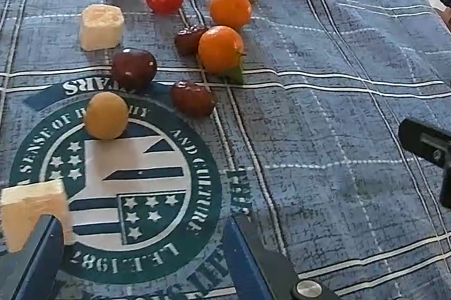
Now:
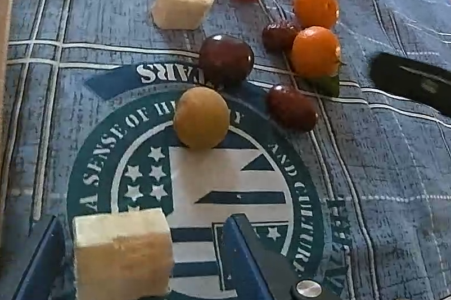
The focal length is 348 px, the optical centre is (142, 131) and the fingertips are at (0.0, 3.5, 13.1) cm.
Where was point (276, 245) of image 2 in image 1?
[174, 209]
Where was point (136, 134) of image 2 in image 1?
[60, 133]
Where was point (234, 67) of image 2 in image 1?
[138, 73]
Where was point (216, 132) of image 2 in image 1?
[116, 126]
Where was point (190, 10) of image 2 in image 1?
[104, 33]
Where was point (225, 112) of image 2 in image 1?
[125, 109]
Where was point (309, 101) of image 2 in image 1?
[213, 91]
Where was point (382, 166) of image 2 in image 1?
[294, 139]
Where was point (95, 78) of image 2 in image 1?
[32, 97]
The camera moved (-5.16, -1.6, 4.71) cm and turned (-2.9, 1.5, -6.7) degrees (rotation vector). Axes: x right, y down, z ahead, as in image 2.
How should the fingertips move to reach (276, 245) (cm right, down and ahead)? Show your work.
Match in image 1: (174, 209)
Lens distortion: too large to triangulate
Depth ≈ 13.9 cm
Right of the camera ≈ 5.9 cm
Down from the camera ≈ 5.0 cm
From the fingertips = (right, down, depth) − fingertips = (5.9, 5.0, 13.9) − (0.0, 3.5, 13.1) = (5.9, 1.5, 0.8) cm
If I closed now, would that point be between the fingertips? no
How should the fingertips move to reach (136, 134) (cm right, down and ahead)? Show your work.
Match in image 1: (60, 133)
Lens distortion: small
Corrected for the turn = (60, 133) rotated by (2.9, -1.5, 6.7) degrees = (52, 105)
Shift in x = 52 − 136 = -84 px
Pixels from centre = 52 − 142 = -90 px
Depth = (focal length × move right − pixels from centre × move ahead) ÷ shift = (348 × (-5.16) − (-90) × 4.71) ÷ (-84) = (-1795.68 − (-423.9)) ÷ (-84) = -1371.78 ÷ (-84) = 16.3 cm
Right of the camera = (x − centre x) × depth ÷ focal length = (136 − 142) × 16.3 ÷ 348 = -0.3 cm
Down from the camera = (y − centre y) × depth ÷ focal length = (134 − 131) × 16.3 ÷ 348 = 0.1 cm
From the fingertips = (right, down, depth) − fingertips = (-0.3, 0.1, 16.3) − (0.0, 3.5, 13.1) = (-0.3, -3.4, 3.2) cm
If I closed now, would that point be between the fingertips? no
